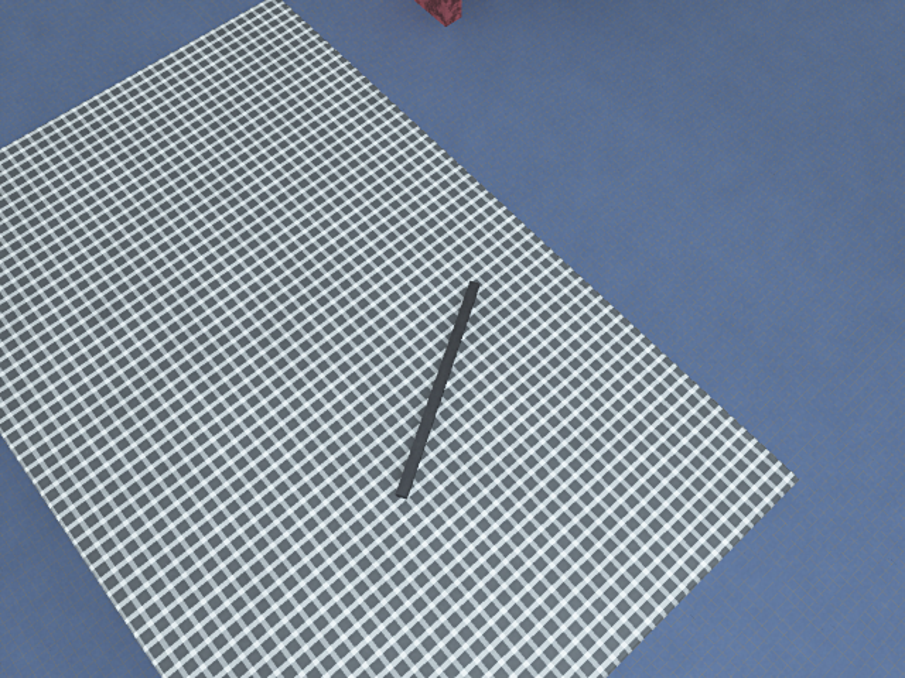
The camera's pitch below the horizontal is 64°.
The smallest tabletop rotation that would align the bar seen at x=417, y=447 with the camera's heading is 16°.
